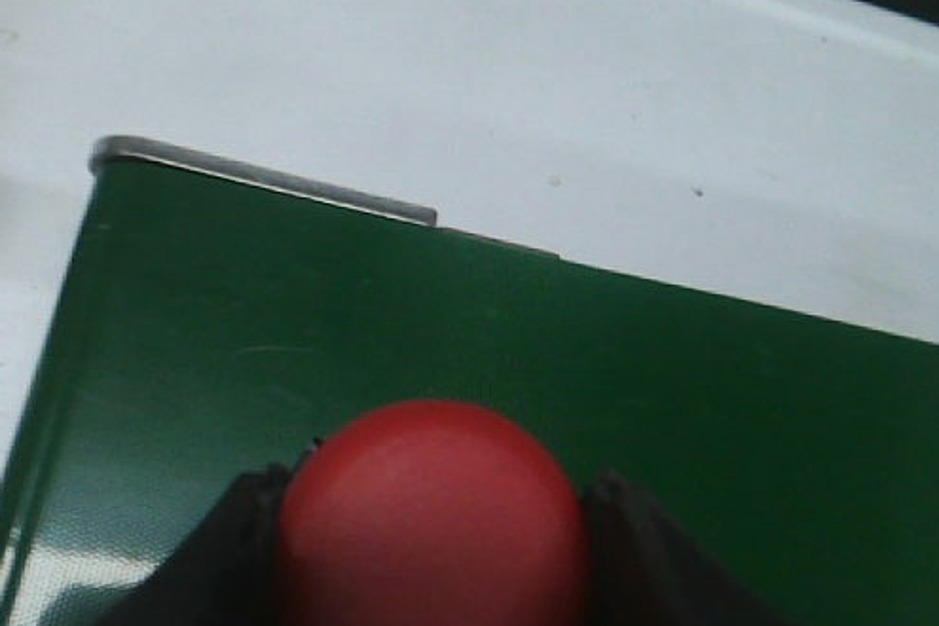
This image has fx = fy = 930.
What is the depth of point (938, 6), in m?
0.388
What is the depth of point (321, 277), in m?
0.214
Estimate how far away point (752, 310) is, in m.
0.240
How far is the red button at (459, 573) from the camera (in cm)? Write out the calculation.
Real size ≈ 3.7 cm
Endpoints: (277, 573), (587, 573)
Size in the image = 587 − 277 = 310 px
Depth = focal length × real size / size in the image = 930 × 3.7 / 310 = 11.1 cm
